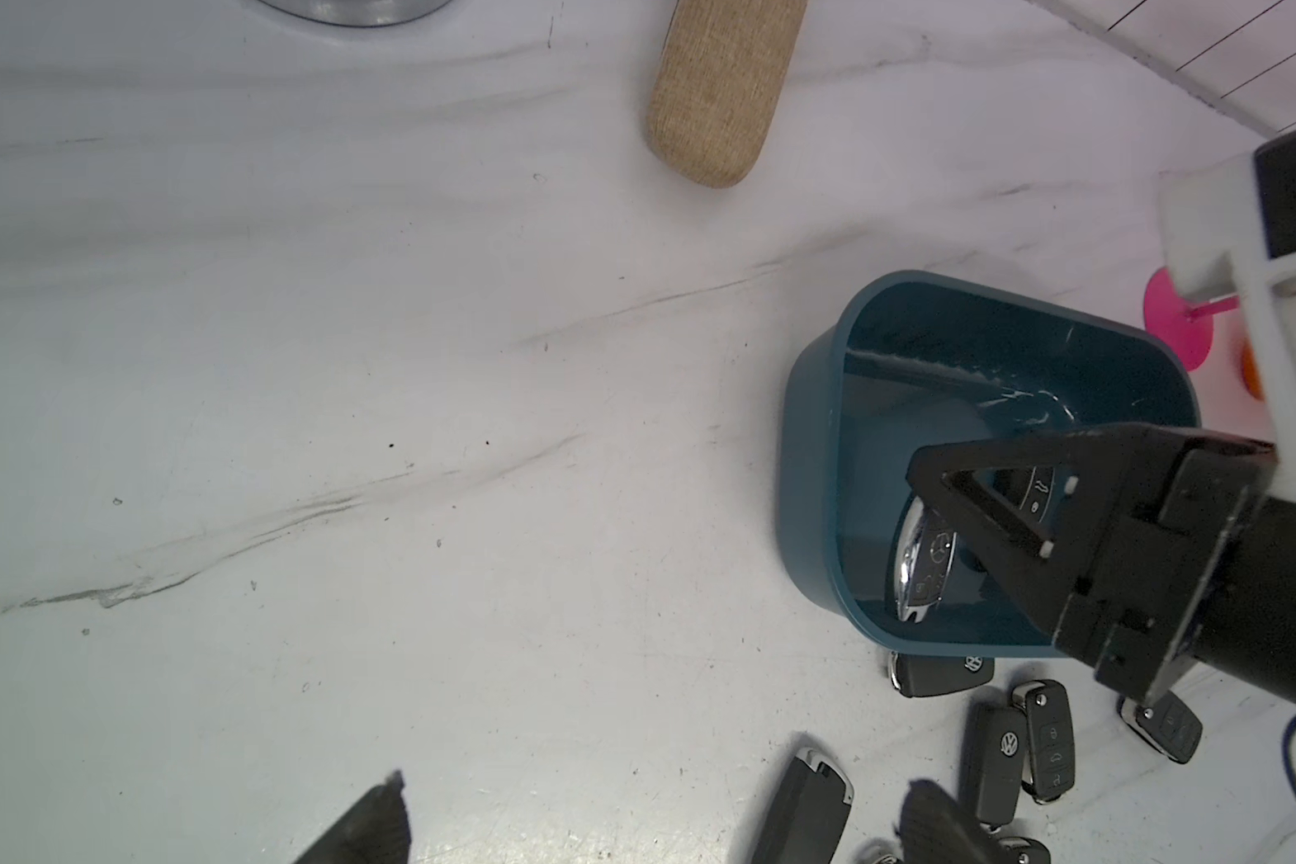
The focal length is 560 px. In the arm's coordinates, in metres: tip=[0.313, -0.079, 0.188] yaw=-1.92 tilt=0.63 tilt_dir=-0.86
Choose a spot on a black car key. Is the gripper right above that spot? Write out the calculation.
Black car key: at (806, 817)
Spot straight below the gripper: (506, 631)
Offset right in the picture ≈ 0.149 m
Offset up in the picture ≈ -0.095 m
Picture right, in the arm's axes = (cos(yaw), sin(yaw)) = (cos(-1.92), sin(-1.92)) = (-0.342, -0.940)
Picture up, in the arm's axes = (-sin(yaw), cos(yaw)) = (0.940, -0.342)
Move = offset right · picture right + offset up · picture up = 0.149 · (-0.342, -0.940) + (-0.095) · (0.940, -0.342) = (-0.140, -0.108) m
New position = tip + move = (0.313, -0.079) + (-0.140, -0.108) = (0.173, -0.187) m
Distance to move = √((-0.140)² + (-0.108)²) = 0.177 m
Lined up (within 0.02 m)? 0.177 ≥ 0.02, so no
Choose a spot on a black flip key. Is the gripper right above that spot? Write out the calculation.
Black flip key: at (922, 677)
Spot straight below the gripper: (506, 631)
Offset right in the picture ≈ 0.227 m
Offset up in the picture ≈ -0.035 m
Picture right, in the arm's axes = (cos(yaw), sin(yaw)) = (cos(-1.92), sin(-1.92)) = (-0.342, -0.940)
Picture up, in the arm's axes = (-sin(yaw), cos(yaw)) = (0.940, -0.342)
Move = offset right · picture right + offset up · picture up = 0.227 · (-0.342, -0.940) + (-0.035) · (0.940, -0.342) = (-0.111, -0.201) m
New position = tip + move = (0.313, -0.079) + (-0.111, -0.201) = (0.202, -0.280) m
Distance to move = √((-0.111)² + (-0.201)²) = 0.230 m
Lined up (within 0.02 m)? 0.230 ≥ 0.02, so no
